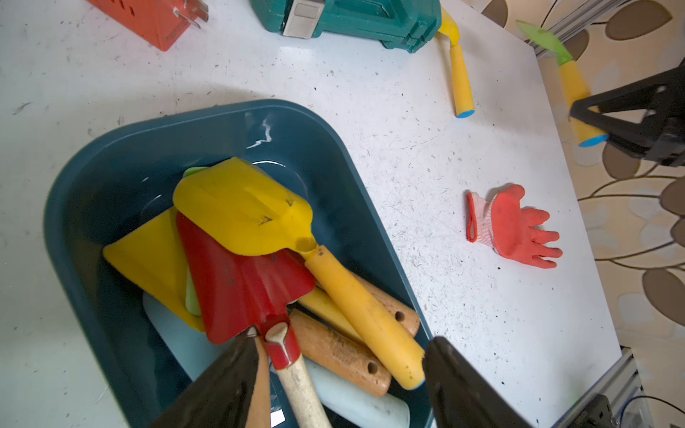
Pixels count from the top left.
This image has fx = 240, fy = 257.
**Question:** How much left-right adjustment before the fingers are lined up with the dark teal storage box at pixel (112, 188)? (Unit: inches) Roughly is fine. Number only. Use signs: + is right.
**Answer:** -5

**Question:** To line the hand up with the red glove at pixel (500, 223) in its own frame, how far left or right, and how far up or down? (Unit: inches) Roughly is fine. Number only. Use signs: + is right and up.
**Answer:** +10, -4

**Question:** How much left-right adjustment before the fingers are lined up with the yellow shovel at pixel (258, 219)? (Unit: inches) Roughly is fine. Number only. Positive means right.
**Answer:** -2

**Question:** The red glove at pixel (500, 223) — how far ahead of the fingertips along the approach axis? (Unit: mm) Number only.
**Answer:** 255

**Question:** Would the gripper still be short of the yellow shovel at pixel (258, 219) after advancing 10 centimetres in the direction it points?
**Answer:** No.

